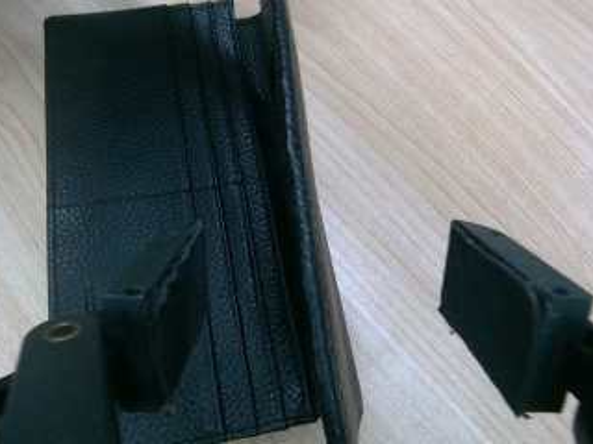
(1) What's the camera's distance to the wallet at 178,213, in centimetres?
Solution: It's 15.3 cm away.
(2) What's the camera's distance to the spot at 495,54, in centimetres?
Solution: It's 21.3 cm away.
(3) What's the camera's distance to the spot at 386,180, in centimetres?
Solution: It's 18.3 cm away.
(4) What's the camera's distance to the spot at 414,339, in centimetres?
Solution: It's 16.1 cm away.
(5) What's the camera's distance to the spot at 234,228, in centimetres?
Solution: It's 15.3 cm away.
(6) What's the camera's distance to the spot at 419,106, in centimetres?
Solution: It's 19.8 cm away.
